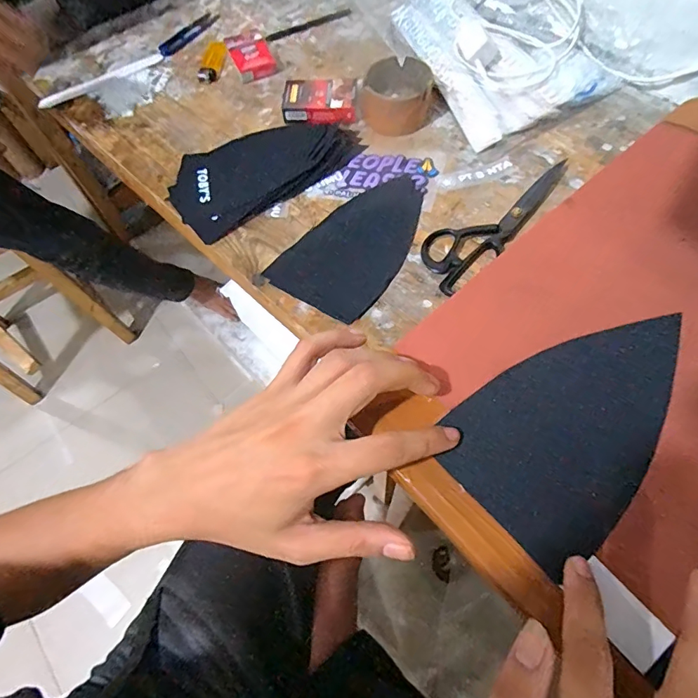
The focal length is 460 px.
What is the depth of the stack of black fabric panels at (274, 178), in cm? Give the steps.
Opposite edges: (183, 222), (346, 130)
Physical size ≈ 22.6 cm
Size in pixels = √((346 - 183)² + (222 - 130)²) = 187 px
Depth = focal length · physical size / size in pixels = 460 · 22.6 / 187 = 55.6 cm
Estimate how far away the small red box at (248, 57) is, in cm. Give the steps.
Opposite edges: (238, 36), (260, 79)
Physical size ≈ 6.7 cm
Size in pixels = √((260 - 238)² + (79 - 36)²) = 48 px
Depth = focal length · physical size / size in pixels = 460 · 6.7 / 48 = 64.2 cm
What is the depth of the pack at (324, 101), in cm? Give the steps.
Opposite edges: (281, 101), (354, 101)
Physical size ≈ 9.3 cm
Size in pixels = 354 - 281 = 73 px
Depth = focal length · physical size / size in pixels = 460 · 9.3 / 73 = 58.6 cm
